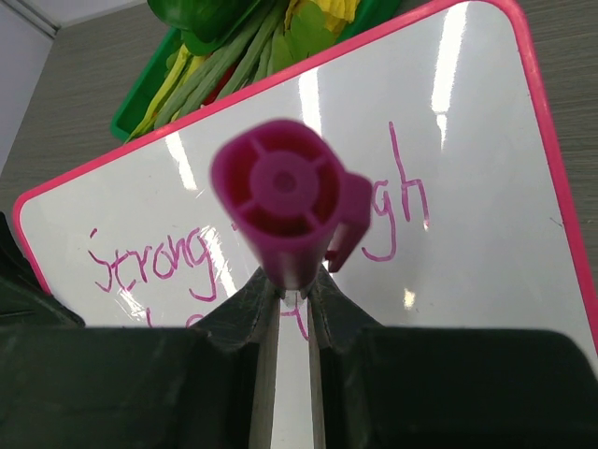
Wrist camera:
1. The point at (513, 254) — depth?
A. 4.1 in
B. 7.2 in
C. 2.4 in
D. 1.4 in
B. 7.2 in
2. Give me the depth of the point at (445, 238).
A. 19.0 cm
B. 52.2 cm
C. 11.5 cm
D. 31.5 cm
A. 19.0 cm
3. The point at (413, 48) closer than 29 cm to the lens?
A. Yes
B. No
A. Yes
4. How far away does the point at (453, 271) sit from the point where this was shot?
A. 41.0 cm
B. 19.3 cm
B. 19.3 cm
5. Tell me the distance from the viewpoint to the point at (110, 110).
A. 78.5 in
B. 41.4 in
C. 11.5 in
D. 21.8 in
D. 21.8 in
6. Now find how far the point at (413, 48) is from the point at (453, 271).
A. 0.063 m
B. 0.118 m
B. 0.118 m
